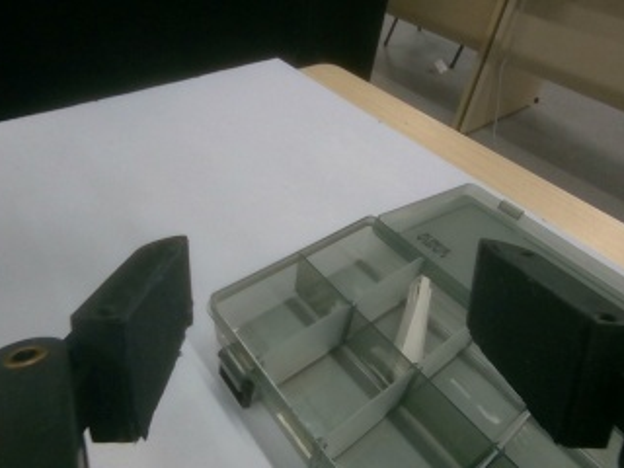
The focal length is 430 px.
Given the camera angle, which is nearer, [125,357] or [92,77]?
[125,357]

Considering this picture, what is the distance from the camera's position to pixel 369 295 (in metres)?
0.25

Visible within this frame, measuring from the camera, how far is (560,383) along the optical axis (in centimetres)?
7.2

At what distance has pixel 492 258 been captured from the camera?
0.09 m

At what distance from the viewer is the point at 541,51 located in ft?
4.61

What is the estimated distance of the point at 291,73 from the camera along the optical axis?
54.4 centimetres

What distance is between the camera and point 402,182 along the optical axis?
1.303 feet

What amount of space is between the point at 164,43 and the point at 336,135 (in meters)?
0.47

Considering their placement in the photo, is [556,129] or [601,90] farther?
[556,129]

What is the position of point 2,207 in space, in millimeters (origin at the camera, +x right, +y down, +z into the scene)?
(-244, -21, 321)

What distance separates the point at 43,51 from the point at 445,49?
7.527 feet

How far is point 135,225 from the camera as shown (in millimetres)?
322

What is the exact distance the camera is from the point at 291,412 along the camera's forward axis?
19.0 centimetres

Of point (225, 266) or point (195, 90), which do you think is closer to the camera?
point (225, 266)

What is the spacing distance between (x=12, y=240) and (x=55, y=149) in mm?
120

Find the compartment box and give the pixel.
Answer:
[387,332]

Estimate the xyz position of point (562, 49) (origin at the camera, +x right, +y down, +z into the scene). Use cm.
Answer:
(78.1, -57.6, 135.3)

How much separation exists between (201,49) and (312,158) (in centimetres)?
52.1
